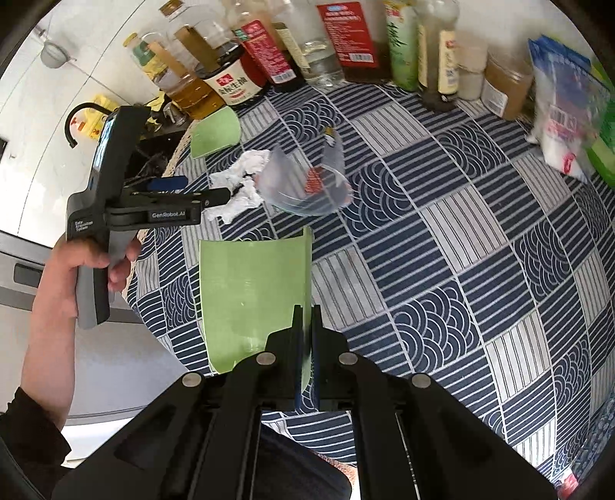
Prompt: Depth to the surface at x=439, y=85, please. In cm, please.
Response: 18.4

Prompt: Of the surface at x=173, y=235 and the surface at x=311, y=164, which is a longer way from the camera?
Response: surface at x=173, y=235

Prompt: How much distance separates the camera from the surface at x=401, y=131 (cm)?
Response: 24.0

Prompt: What is the depth value of the surface at x=378, y=304 (cm)?
Response: 21.2

